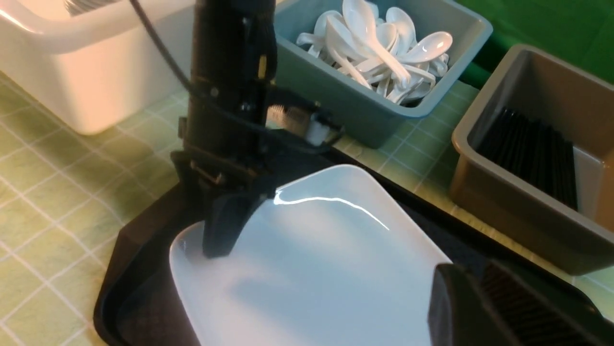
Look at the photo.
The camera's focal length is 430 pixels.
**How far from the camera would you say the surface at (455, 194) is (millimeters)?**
about 459 millimeters

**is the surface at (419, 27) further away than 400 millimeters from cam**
yes

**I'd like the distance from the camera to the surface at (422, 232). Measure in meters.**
about 0.428 meters

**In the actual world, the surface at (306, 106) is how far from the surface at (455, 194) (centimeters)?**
about 20.7 centimeters

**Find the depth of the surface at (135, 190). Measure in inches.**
about 16.3 inches

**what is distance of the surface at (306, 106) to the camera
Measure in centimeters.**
about 34.4 centimeters

